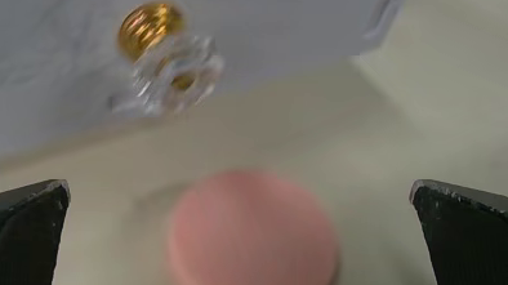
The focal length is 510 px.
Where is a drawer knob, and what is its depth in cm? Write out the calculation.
Pixel: (175, 62)
Opposite edges: (167, 113), (173, 4)
Span in pixels = √((173 - 167)² + (113 - 4)²) = 109 px
Real span ≈ 2.5 cm
Distance = focal length × real span / span in pixels = 510 × 2.5 / 109 = 11.7 cm
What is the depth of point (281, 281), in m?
0.153
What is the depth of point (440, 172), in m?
0.193
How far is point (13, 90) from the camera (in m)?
0.110
